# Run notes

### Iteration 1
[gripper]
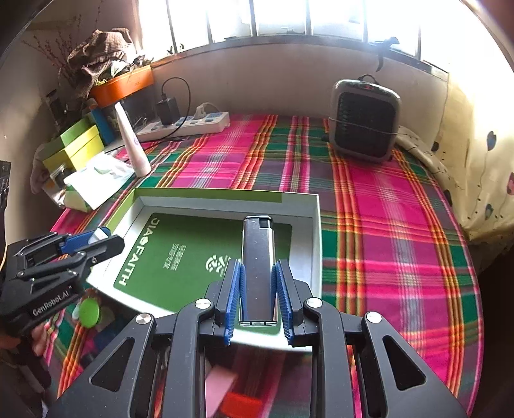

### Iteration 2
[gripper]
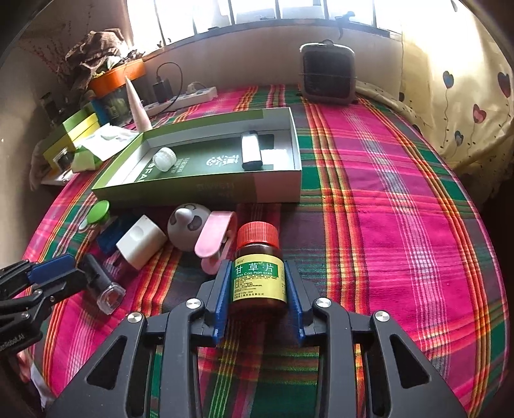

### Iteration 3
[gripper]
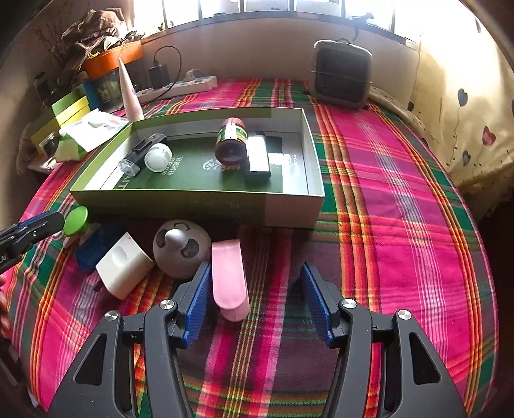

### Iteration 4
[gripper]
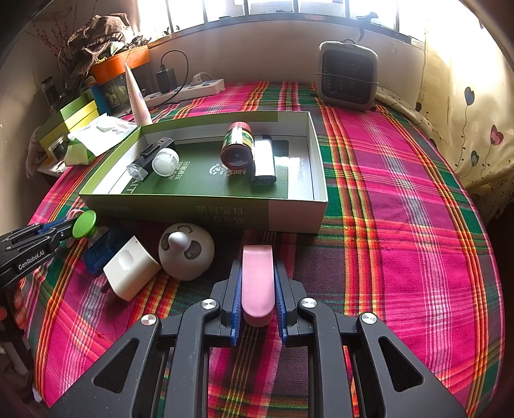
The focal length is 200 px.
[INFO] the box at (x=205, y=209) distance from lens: 13.6 cm.
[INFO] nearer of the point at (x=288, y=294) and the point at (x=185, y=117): The point at (x=288, y=294).
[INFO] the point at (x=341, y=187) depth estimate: 17.3 cm.
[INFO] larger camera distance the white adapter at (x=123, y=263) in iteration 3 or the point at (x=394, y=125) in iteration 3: The point at (x=394, y=125) in iteration 3.
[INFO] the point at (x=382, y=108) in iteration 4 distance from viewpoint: 32.5 cm.
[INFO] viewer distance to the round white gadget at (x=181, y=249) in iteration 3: 11.7 cm.
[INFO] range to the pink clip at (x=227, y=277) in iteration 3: 10.2 cm.
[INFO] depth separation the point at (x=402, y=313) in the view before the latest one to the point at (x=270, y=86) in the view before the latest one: 33.3 cm.
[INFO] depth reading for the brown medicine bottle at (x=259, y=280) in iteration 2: 9.6 cm.
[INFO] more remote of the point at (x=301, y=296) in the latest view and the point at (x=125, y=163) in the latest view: The point at (x=125, y=163) in the latest view.
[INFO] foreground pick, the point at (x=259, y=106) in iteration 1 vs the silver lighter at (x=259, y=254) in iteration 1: The silver lighter at (x=259, y=254) in iteration 1.
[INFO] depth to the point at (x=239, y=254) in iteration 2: 11.2 cm.
